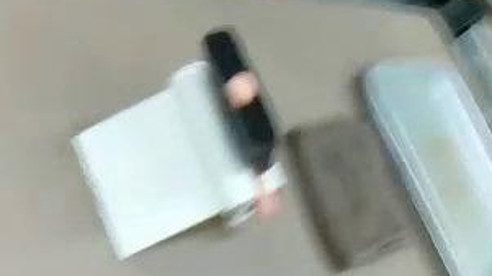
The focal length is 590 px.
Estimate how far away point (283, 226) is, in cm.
57.8
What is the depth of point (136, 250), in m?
0.433
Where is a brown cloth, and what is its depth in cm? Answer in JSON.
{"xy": [348, 191], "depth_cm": 66.1}
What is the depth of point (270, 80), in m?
0.659
